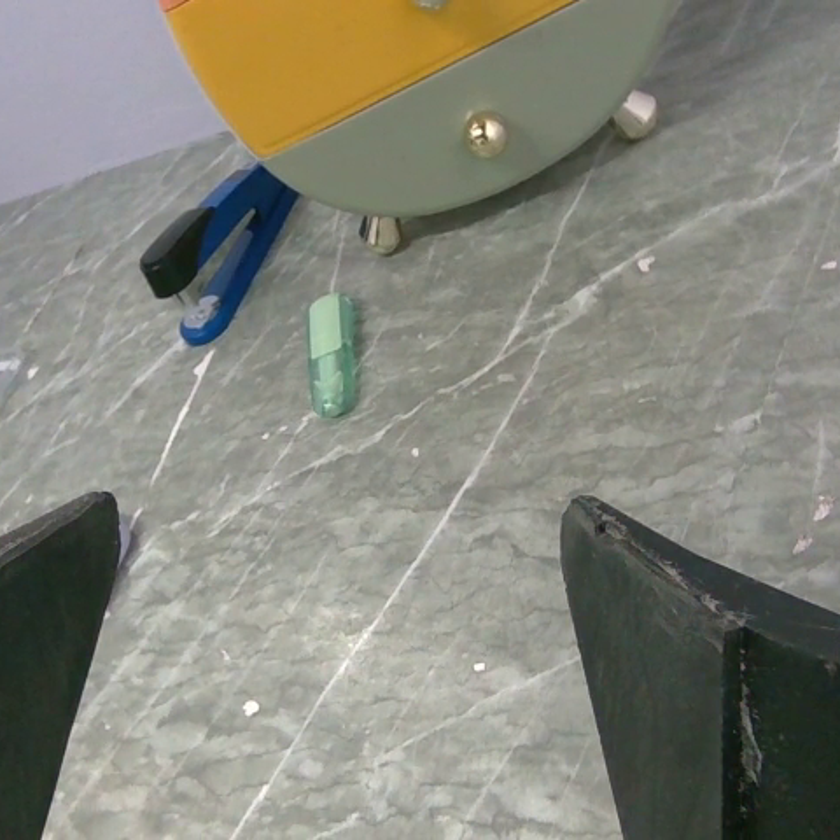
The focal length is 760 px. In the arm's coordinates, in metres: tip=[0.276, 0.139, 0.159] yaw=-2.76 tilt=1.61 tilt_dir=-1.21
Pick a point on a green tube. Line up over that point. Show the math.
Green tube: pixel (331, 310)
Spot straight below the gripper: (556, 751)
Offset right in the image ≈ -0.082 m
Offset up in the image ≈ 0.243 m
Image right, in the arm's axes = (cos(yaw), sin(yaw)) = (cos(-2.76), sin(-2.76)) = (-0.928, -0.372)
Image up, in the arm's axes = (-sin(yaw), cos(yaw)) = (0.372, -0.928)
Move = offset right × image right + offset up × image up = -0.082 × (-0.928, -0.372) + 0.243 × (0.372, -0.928) = (0.166, -0.195) m
New position = tip + move = (0.276, 0.139) + (0.166, -0.195) = (0.442, -0.056) m
Distance to move = √(0.166² + (-0.195)²) = 0.256 m
Lined up already (within 0.02 m)? 0.256 ≥ 0.02, so no
